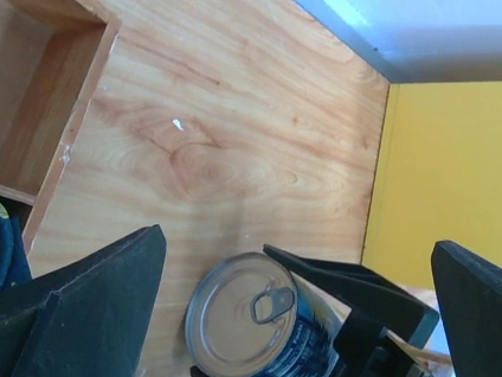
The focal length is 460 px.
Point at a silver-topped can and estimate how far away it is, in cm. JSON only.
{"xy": [261, 332], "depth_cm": 28.7}
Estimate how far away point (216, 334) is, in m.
0.30
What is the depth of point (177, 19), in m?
0.29
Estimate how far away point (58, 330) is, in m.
0.09
